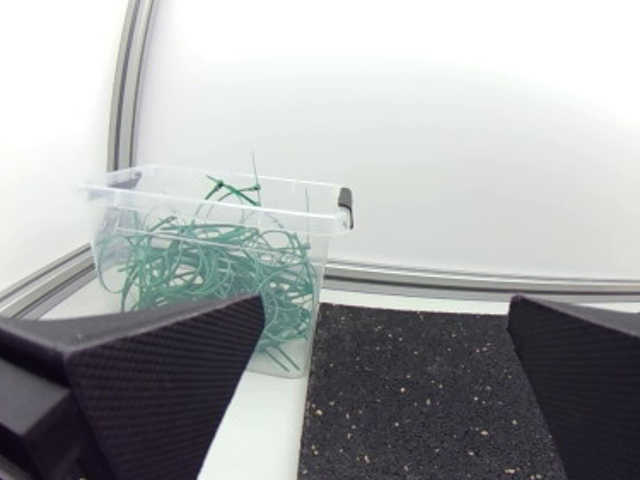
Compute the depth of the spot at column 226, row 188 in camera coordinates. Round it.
19 inches.
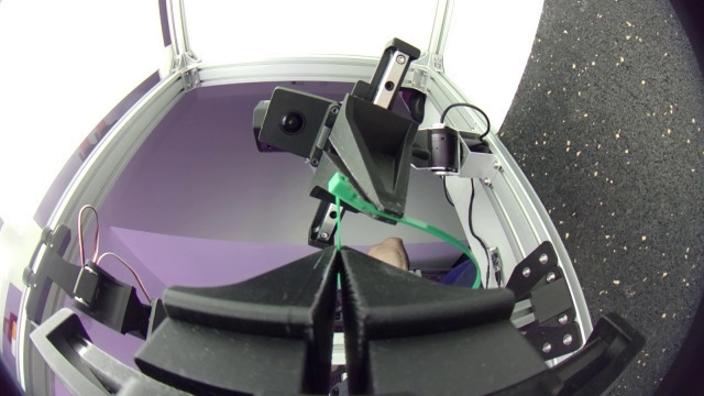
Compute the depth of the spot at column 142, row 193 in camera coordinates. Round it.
59 inches.
